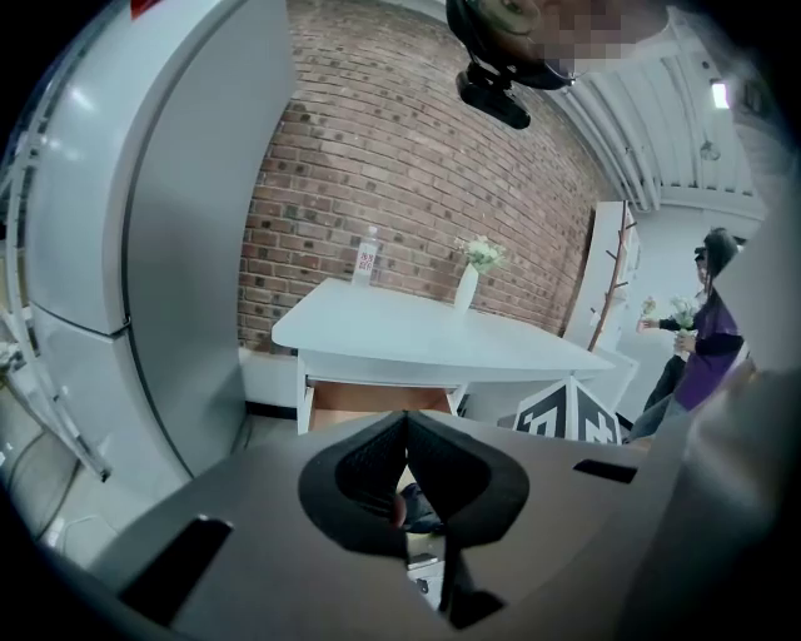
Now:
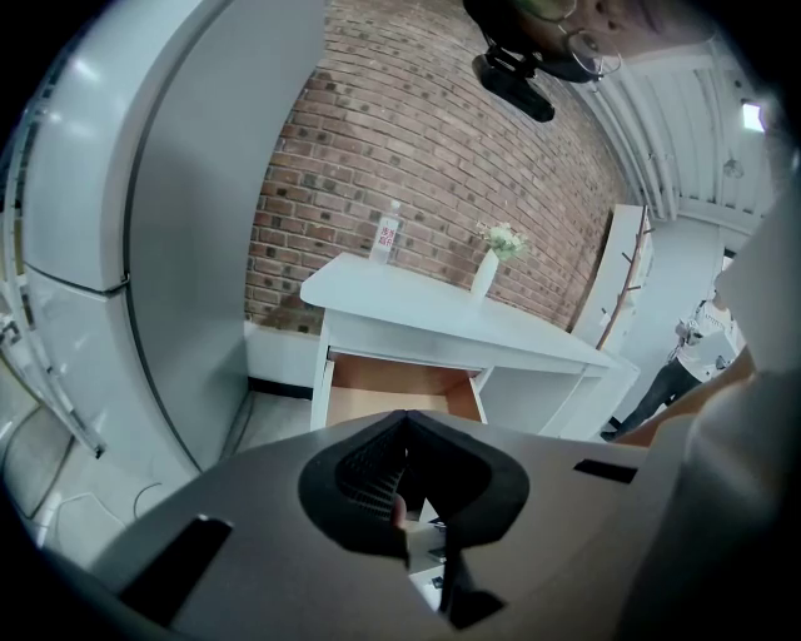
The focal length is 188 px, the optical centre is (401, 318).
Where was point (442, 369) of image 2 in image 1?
[420, 389]
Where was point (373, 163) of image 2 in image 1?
[350, 190]
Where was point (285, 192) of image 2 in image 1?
[269, 224]
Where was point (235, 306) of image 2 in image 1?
[229, 334]
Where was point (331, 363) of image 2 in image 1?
[310, 390]
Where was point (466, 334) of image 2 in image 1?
[425, 360]
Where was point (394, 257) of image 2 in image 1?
[377, 278]
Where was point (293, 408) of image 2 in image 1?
[290, 430]
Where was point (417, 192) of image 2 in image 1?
[394, 214]
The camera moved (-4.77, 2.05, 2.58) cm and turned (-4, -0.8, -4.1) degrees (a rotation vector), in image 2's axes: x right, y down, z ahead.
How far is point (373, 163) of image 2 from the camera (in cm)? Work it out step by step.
Match in image 1: (350, 190)
Lens distortion: too large to triangulate
Depth: about 57.7 cm
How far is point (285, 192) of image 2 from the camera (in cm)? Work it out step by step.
Match in image 1: (269, 224)
Lens distortion: too large to triangulate
Depth: about 54.1 cm
